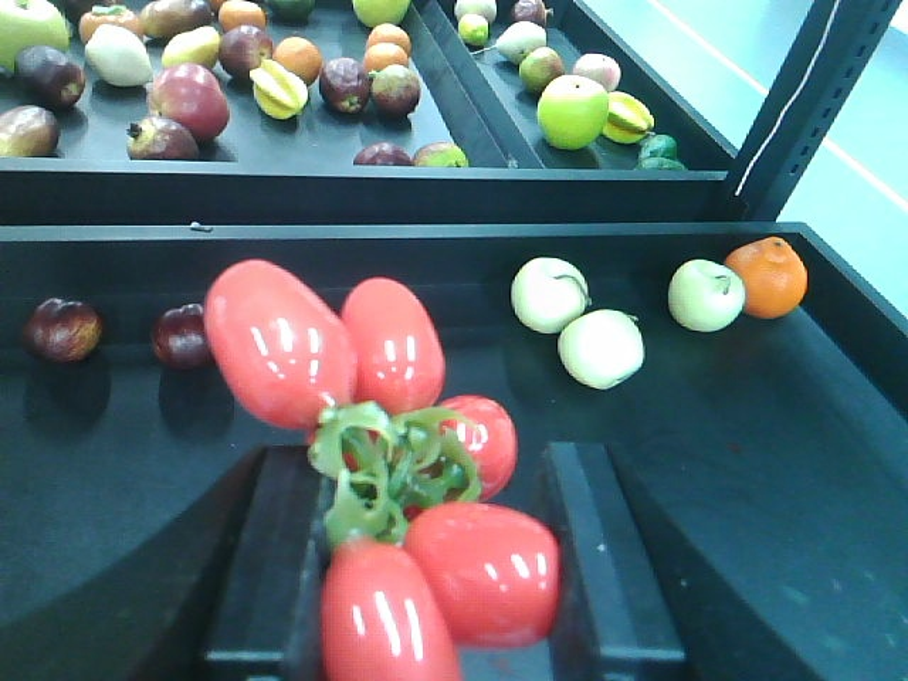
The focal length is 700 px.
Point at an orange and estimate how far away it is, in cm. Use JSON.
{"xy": [768, 263], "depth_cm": 83.1}
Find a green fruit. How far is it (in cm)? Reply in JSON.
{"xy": [26, 31], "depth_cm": 94.2}
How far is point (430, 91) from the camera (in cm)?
119.6
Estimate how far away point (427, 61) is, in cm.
124.3
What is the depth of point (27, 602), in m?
0.491
